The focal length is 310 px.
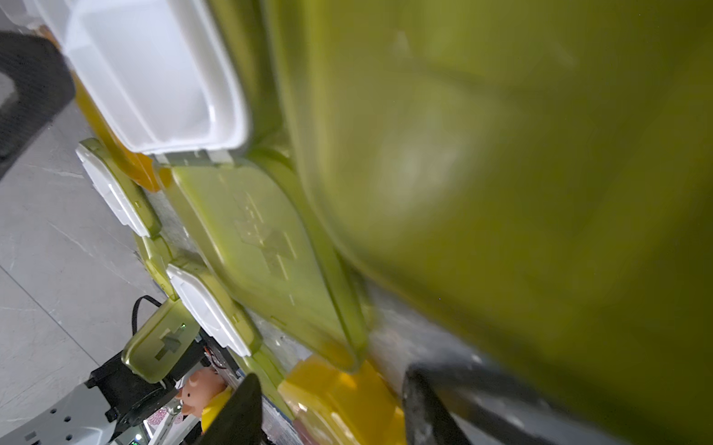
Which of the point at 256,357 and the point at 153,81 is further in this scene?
the point at 256,357

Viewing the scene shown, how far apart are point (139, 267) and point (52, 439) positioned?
1.298 feet

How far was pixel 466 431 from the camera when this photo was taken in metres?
0.074

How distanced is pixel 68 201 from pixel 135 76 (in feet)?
2.304

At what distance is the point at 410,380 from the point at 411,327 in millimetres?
19

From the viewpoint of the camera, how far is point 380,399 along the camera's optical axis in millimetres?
117

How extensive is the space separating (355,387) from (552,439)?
0.060 m

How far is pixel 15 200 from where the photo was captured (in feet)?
1.628

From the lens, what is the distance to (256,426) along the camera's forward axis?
86 mm

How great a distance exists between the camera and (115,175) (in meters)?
0.206

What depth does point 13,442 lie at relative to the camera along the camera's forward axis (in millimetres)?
308

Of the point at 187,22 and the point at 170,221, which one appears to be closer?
the point at 187,22

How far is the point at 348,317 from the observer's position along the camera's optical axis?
3.54 inches

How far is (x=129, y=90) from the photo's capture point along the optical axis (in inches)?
2.48

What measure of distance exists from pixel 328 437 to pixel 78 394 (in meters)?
0.431

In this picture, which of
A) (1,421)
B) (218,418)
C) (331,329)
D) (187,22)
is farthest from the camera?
(1,421)

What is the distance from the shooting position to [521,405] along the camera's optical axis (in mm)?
76

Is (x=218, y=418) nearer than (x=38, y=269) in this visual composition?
Yes

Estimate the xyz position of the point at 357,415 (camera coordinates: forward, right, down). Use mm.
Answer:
(110, 0, 64)

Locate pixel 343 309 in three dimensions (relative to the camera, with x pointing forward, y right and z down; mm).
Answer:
(88, -4, 23)

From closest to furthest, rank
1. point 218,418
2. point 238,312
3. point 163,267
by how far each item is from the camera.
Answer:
1. point 218,418
2. point 238,312
3. point 163,267

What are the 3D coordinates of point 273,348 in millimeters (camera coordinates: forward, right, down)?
(212, -59, 82)

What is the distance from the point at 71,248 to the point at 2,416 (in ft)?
1.009
